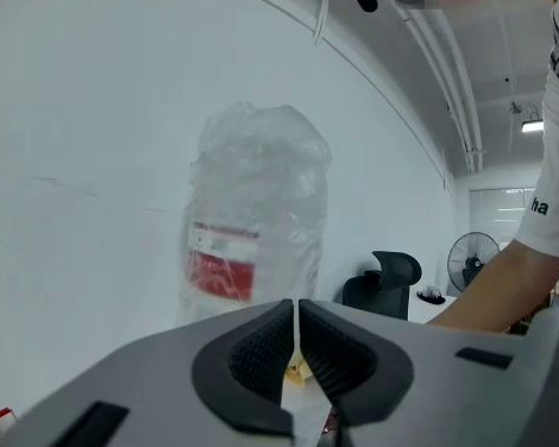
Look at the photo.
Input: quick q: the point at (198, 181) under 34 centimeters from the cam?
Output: yes
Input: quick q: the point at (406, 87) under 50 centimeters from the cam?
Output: no
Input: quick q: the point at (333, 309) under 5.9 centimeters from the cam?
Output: no
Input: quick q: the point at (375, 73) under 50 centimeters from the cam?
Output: no
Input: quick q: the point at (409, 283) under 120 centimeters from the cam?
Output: yes
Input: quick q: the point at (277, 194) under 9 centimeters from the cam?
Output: no
